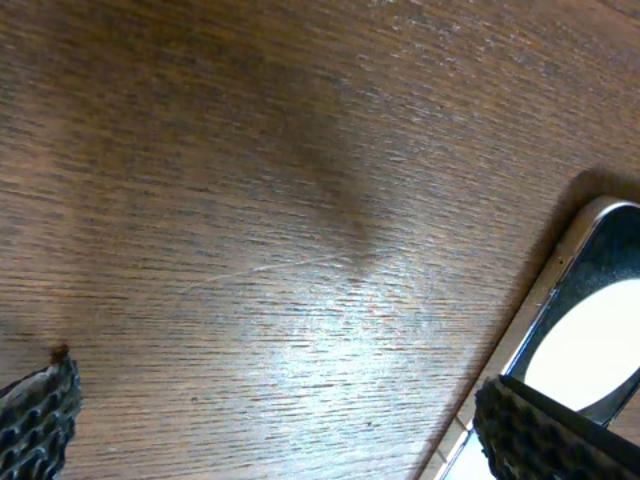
Do we move right or left to line up with the phone? Tell me briefly.

My answer: right.

Approach-axis distance from fingertips to the phone, please. I need it in inches. Tell me briefly.

Roughly 1.7 inches.

